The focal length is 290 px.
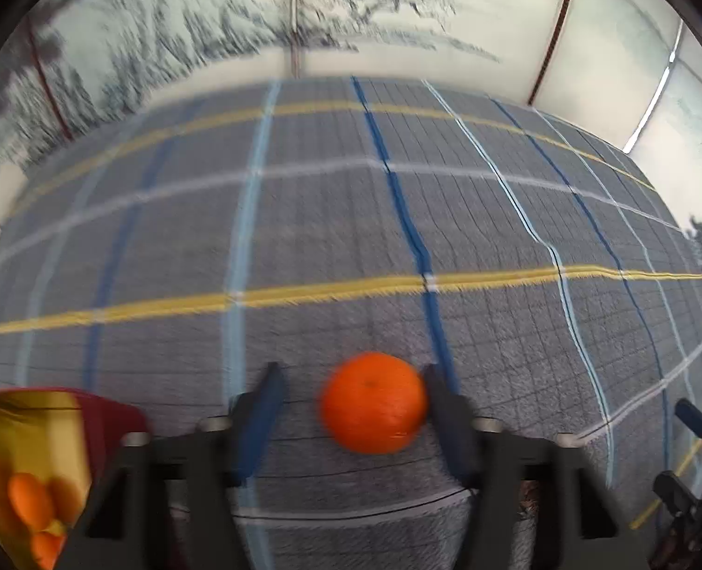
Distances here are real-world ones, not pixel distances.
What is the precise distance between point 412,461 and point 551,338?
11.2cm

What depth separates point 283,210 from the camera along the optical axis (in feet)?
0.583

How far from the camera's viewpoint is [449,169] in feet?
0.699

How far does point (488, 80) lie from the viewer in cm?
41.2

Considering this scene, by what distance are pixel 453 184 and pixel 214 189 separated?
0.181m

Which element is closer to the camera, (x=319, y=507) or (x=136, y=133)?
(x=319, y=507)

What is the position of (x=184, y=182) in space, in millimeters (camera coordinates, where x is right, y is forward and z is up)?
(-134, 192, 84)

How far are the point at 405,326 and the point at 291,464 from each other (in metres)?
0.087

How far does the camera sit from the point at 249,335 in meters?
0.135

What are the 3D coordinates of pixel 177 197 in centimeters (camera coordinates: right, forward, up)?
(-13.3, 18.4, 6.9)

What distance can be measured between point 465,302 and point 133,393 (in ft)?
0.628

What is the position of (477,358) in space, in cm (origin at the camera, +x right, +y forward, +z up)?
(6.6, 13.5, -3.8)

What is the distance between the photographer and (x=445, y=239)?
173 mm

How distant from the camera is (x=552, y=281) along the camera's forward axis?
6.44 inches

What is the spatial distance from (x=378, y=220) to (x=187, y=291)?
124 mm

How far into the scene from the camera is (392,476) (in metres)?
0.105

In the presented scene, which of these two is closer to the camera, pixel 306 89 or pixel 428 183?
pixel 428 183

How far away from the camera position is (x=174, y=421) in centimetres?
10.9

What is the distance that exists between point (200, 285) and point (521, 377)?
187 mm

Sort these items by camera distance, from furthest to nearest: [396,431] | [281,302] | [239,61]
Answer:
[239,61] → [281,302] → [396,431]

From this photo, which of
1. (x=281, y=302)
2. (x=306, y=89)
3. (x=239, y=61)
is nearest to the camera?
(x=281, y=302)

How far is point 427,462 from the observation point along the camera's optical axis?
0.108 m
